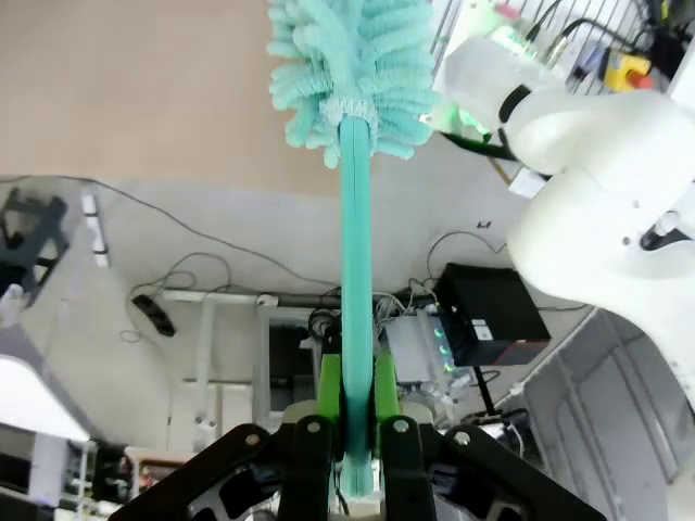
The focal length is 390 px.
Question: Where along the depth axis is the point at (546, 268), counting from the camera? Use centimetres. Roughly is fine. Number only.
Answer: 36

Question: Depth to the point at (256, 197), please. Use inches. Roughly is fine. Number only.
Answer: 61

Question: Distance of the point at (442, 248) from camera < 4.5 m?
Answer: yes

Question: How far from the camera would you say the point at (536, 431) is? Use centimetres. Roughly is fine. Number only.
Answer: 332

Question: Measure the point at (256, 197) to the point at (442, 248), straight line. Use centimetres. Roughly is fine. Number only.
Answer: 94

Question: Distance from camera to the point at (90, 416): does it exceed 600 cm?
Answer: no

